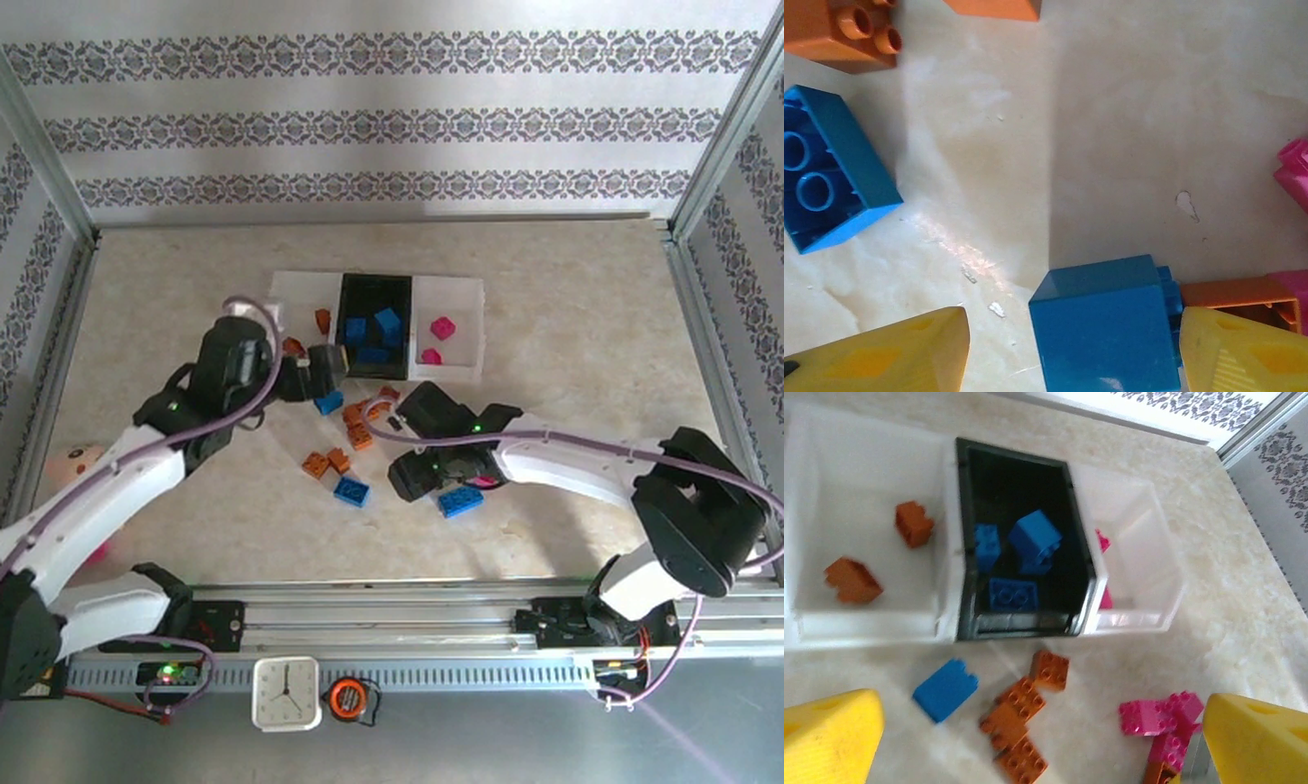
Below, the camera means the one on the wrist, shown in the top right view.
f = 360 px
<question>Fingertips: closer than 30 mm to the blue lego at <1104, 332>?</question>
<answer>yes</answer>
